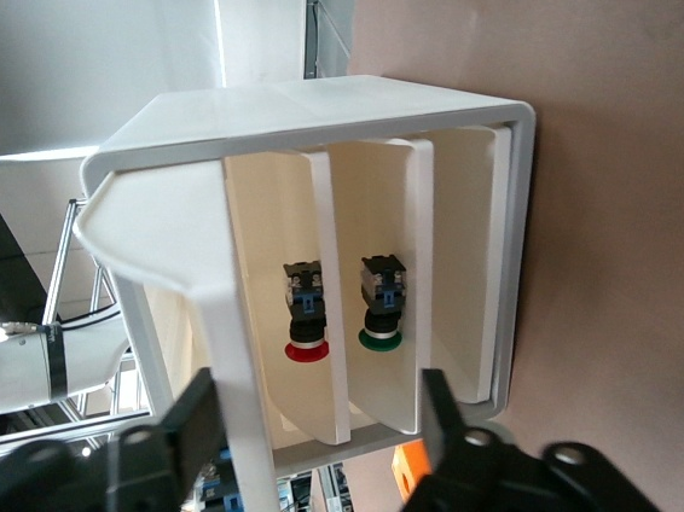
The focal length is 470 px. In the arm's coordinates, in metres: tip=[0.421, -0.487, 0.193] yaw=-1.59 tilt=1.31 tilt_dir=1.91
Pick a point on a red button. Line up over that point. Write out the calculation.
Red button: at (306, 326)
Going straight down, the gripper lands at: (320, 404)
Offset right in the picture ≈ -0.189 m
Offset up in the picture ≈ -0.108 m, ignoring height (the point only appears above the landing spot because of the viewpoint)
Picture right, in the arm's axes = (cos(yaw), sin(yaw)) = (cos(-1.59), sin(-1.59)) = (-0.019, -1.000)
Picture up, in the arm's axes = (-sin(yaw), cos(yaw)) = (1.000, -0.019)
Move = offset right × picture right + offset up × picture up = -0.189 × (-0.019, -1.000) + (-0.108) × (1.000, -0.019) = (-0.104, 0.191) m
Goal = tip + move = (0.421, -0.487) + (-0.104, 0.191) = (0.317, -0.296) m
Distance to move = √((-0.104)² + 0.191²) = 0.217 m
Already lined up (within 0.02 m)? 0.217 ≥ 0.02, so no
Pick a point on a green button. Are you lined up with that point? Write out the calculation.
Green button: at (381, 313)
Going straight down, the gripper lands at: (320, 404)
Offset right in the picture ≈ -0.187 m, ignoring height (the point only appears right of the landing spot because of the viewpoint)
Offset up in the picture ≈ -0.107 m, ignoring height (the point only appears above the landing spot because of the viewpoint)
Picture right, in the arm's axes = (cos(yaw), sin(yaw)) = (cos(-1.59), sin(-1.59)) = (-0.019, -1.000)
Picture up, in the arm's axes = (-sin(yaw), cos(yaw)) = (1.000, -0.019)
Move = offset right × picture right + offset up × picture up = -0.187 × (-0.019, -1.000) + (-0.107) × (1.000, -0.019) = (-0.103, 0.189) m
Goal = tip + move = (0.421, -0.487) + (-0.103, 0.189) = (0.318, -0.298) m
Distance to move = √((-0.103)² + 0.189²) = 0.215 m
Lined up (within 0.02 m)? 0.215 ≥ 0.02, so no
